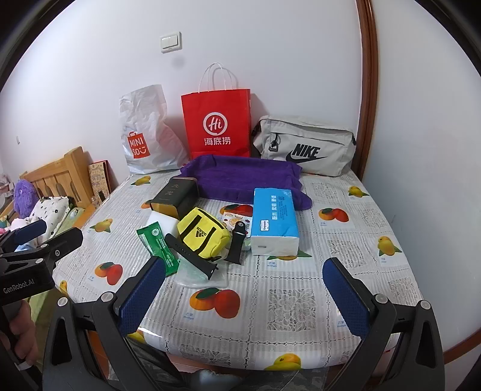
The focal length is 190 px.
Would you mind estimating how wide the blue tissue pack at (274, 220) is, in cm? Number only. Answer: 8.6
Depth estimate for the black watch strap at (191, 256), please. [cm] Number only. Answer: 31.5
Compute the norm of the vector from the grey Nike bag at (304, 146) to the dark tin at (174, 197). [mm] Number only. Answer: 430
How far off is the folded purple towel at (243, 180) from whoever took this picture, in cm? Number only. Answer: 57.1
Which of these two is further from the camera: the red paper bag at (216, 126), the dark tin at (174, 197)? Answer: red paper bag
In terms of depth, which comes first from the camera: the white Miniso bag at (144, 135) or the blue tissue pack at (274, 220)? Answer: blue tissue pack
